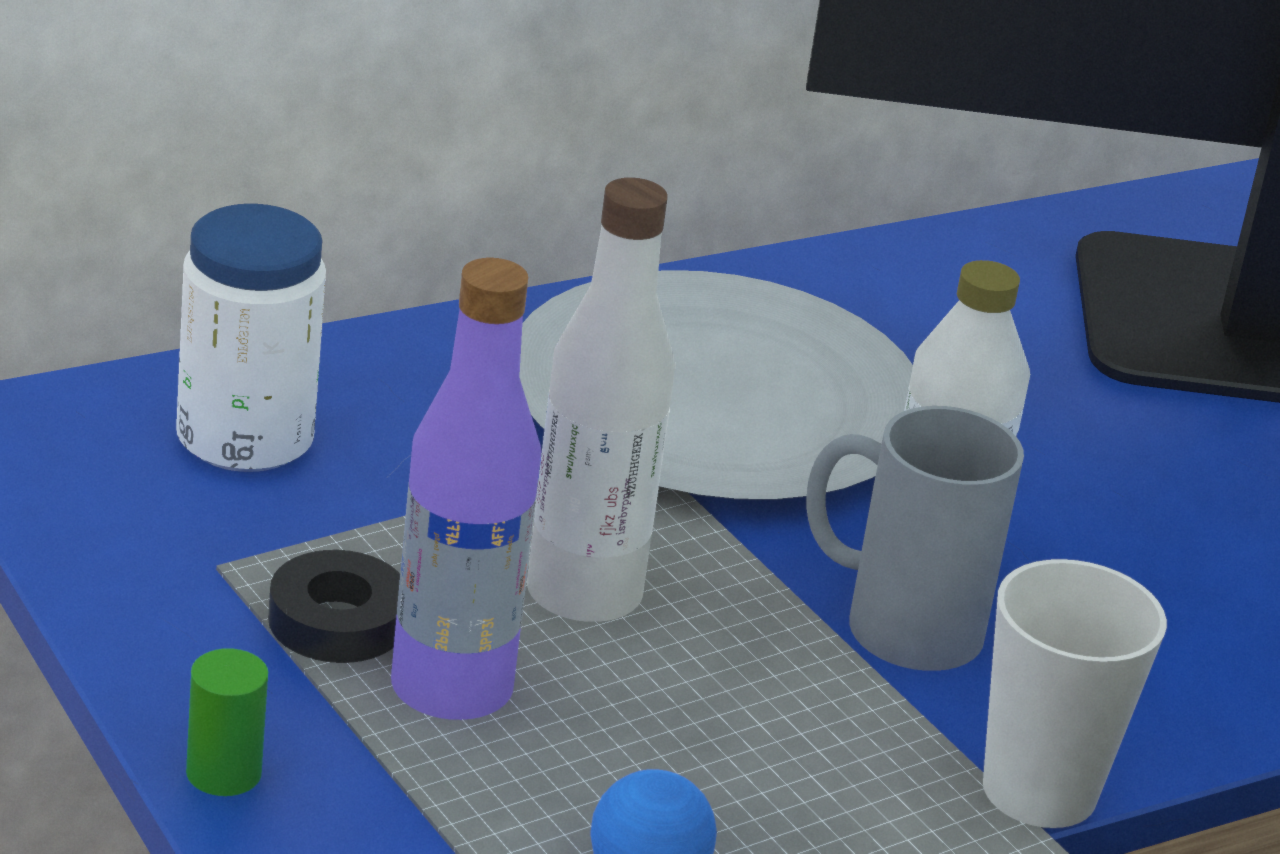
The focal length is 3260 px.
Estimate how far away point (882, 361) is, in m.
1.861
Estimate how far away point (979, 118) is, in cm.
231.6
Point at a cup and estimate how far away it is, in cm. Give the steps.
Location: (1062, 694)
Edge pixels: (1064, 826), (1085, 562)
Apparent span = sqrt((1085 - 1064)**2 + (826 - 562)**2) = 265 px
Physical span ~ 12.6 cm
Depth = focal length * physical span / apparent span = 3260 * 12.6 / 265 = 155.0 cm
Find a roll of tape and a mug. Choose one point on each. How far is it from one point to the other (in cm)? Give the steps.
Roll of tape: pixel (331, 625), depth ~ 158.3 cm
Mug: pixel (925, 533), depth ~ 160.0 cm
Gap across the image ~ 29.4 cm
Depth gap = 160.0 - 158.3 = 1.7 cm
Distance = sqrt(gap across the image**2 + depth gap**2) = sqrt(29.4**2 + 1.7**2) = 29.4 cm
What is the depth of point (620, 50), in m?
2.126
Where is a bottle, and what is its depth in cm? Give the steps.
Location: (470, 512)
Edge pixels: (409, 482), (536, 494)
Apparent span = sqrt((536 - 409)**2 + (494 - 482)**2) = 128 px
Physical span ~ 5.9 cm
Depth = focal length * physical span / apparent span = 3260 * 5.9 / 128 = 150.3 cm
